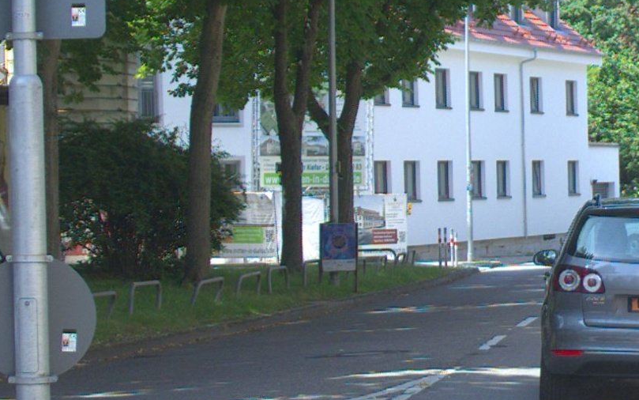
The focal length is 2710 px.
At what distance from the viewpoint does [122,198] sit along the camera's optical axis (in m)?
46.3

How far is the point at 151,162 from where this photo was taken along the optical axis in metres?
46.3

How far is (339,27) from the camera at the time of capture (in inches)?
2139

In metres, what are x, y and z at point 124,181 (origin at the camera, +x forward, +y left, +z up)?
(45.91, 3.29, 0.31)

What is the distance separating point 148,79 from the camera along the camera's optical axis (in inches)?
2586

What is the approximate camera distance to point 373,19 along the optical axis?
5677cm

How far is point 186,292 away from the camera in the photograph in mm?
42307

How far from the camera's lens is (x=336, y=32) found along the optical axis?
54.3 metres

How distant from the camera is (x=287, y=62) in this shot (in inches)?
2118

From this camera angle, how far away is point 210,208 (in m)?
46.2

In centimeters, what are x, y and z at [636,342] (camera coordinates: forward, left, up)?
(1895, -223, -100)
